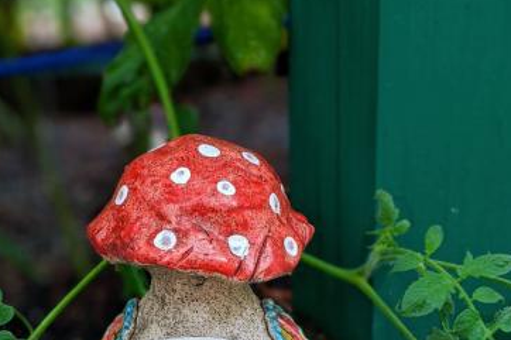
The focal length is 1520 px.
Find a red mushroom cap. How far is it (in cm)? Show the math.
Position in the image: (201, 212)
Edge pixels: (107, 203), (311, 226)
Size in pixels = √((311 − 107)² + (226 − 203)²) = 205 px
True size ≈ 11.4 cm
Distance from the camera = focal length × true size ÷ size in pixels = 1520 × 11.4 ÷ 205 = 84.5 cm
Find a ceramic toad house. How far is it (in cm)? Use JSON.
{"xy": [202, 311], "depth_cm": 89.1}
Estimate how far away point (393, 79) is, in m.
0.953
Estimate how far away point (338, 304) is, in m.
1.072
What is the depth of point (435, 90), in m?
0.967
